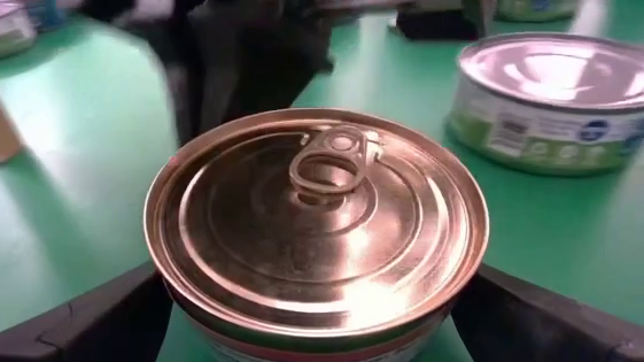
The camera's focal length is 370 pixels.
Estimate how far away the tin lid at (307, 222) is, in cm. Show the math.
Actual size ≈ 7.8 cm
Opposite edges: (145, 222), (487, 222)
Size in the image = 487 - 145 = 342 px
Distance from the camera = focal length * actual size / size in the image = 370 * 7.8 / 342 = 8.4 cm
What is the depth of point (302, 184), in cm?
9.2
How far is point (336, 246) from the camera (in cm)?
8.1
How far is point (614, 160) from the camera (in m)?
0.154
